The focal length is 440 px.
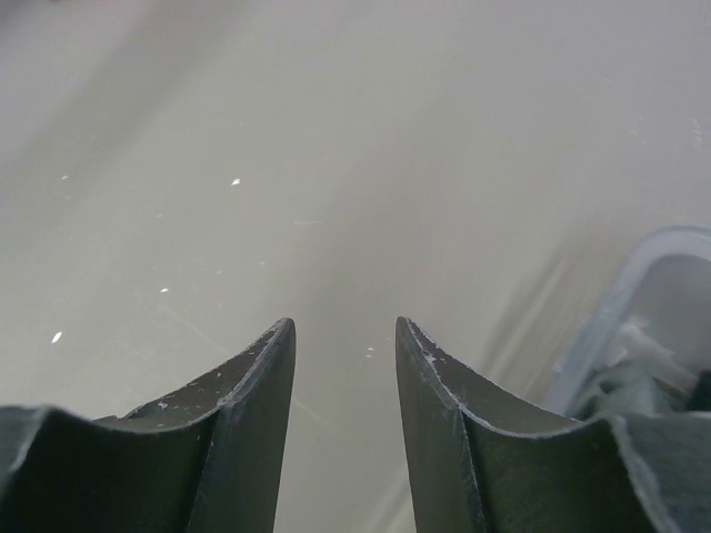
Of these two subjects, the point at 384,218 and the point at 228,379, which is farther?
the point at 384,218

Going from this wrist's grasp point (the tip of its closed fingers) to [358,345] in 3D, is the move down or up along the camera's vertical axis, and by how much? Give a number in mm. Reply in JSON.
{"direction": "down", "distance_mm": 36}

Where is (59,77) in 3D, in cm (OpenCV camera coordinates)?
(-28.6, -18.7, 41.5)

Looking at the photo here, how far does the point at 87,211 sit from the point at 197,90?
0.146m

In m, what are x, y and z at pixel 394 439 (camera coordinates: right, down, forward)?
(0.027, 0.117, 0.300)

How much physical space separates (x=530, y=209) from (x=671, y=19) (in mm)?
243

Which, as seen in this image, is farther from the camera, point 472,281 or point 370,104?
point 370,104

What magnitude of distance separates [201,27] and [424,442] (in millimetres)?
463

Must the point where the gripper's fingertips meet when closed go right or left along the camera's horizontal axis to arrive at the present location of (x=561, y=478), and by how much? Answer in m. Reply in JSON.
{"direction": "right", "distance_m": 0.023}

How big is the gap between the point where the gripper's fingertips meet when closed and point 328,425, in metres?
0.180

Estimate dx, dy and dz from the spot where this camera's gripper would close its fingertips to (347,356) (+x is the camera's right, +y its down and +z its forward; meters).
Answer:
(-0.002, 0.043, 0.170)

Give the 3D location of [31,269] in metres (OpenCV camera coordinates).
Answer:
(-0.267, -0.001, 0.354)

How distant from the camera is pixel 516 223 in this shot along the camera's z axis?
13.54 inches

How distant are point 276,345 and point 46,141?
1.332 feet

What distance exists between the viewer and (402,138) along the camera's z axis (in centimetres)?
37.3

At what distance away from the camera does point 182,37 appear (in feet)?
1.385

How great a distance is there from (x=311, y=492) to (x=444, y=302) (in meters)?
0.163

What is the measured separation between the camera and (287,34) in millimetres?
416

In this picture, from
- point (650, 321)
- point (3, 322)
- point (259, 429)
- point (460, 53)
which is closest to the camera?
point (259, 429)

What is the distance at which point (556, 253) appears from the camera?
0.334 meters

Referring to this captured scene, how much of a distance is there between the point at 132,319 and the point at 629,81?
0.465 m

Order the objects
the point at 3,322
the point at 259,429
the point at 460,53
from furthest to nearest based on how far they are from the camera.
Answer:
the point at 460,53 → the point at 3,322 → the point at 259,429

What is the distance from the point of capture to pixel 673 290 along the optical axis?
0.868ft

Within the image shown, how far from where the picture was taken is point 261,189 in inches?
14.37

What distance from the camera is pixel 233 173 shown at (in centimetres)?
37.1

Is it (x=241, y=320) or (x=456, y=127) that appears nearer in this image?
(x=241, y=320)

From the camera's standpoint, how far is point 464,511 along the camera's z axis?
6.3 cm
